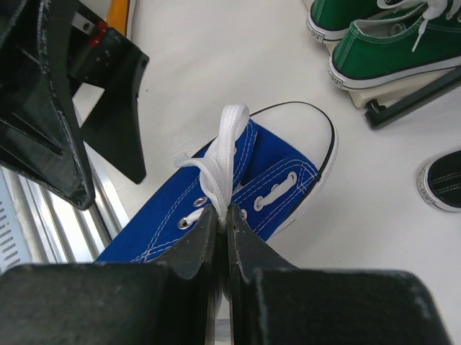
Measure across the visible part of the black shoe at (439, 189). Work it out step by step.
Real span ≈ 5.7 cm
Edges: (439, 157), (439, 208)
Span in pixels = 208 - 157 = 51 px
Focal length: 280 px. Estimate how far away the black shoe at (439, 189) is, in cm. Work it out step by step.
Distance from the camera = focal length × real span / span in pixels = 280 × 5.7 / 51 = 31.3 cm
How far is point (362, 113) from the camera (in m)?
0.37
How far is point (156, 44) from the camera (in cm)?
44.5
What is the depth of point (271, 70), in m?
0.41
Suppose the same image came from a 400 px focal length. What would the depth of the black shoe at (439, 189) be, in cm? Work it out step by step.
Distance from the camera = focal length × real span / span in pixels = 400 × 5.7 / 51 = 44.7 cm
